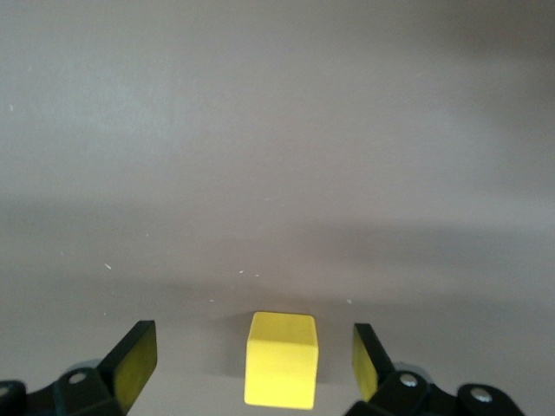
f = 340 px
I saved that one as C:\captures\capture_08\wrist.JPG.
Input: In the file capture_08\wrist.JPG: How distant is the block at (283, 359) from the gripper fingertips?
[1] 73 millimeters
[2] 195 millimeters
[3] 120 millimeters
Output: 1
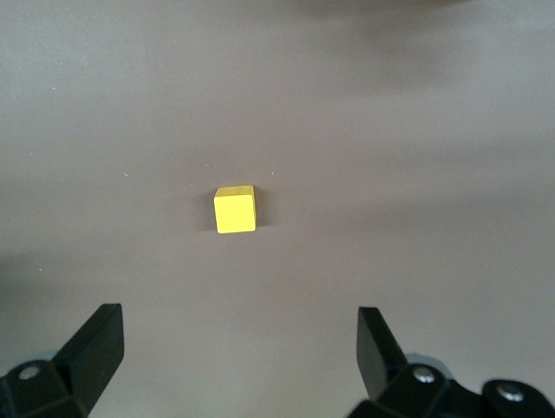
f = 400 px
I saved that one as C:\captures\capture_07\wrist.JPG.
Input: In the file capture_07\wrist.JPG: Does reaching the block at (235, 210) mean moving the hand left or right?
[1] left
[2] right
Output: 1
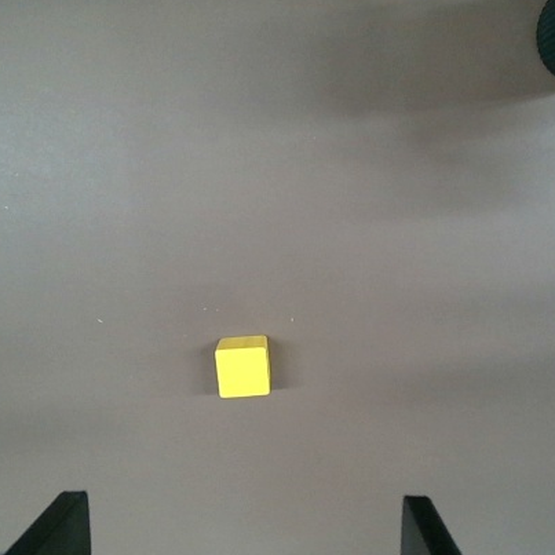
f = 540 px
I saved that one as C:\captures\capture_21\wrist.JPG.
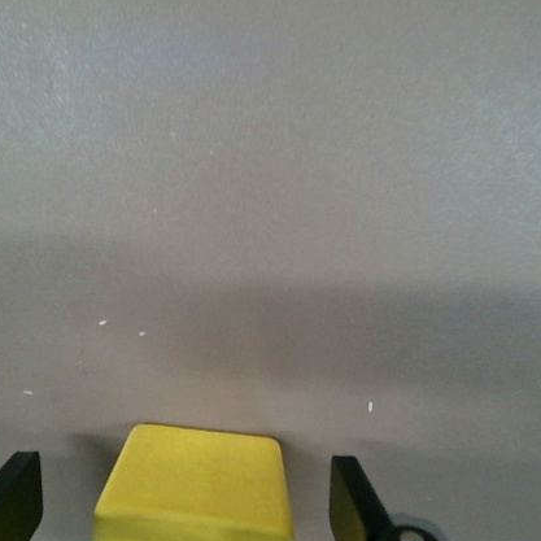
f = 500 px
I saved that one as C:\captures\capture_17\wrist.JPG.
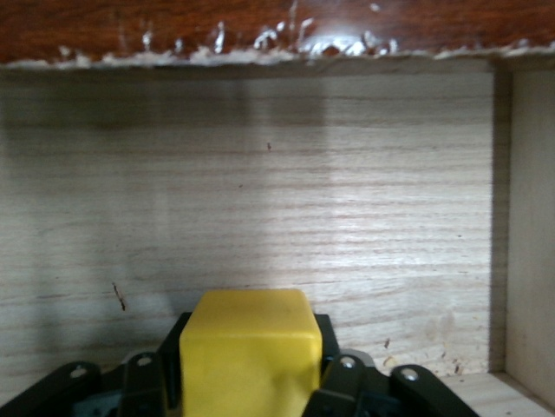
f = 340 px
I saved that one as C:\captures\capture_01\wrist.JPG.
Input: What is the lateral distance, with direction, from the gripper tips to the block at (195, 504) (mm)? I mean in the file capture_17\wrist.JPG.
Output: 4 millimeters right
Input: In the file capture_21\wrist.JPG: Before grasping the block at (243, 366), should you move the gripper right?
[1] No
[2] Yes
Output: 1
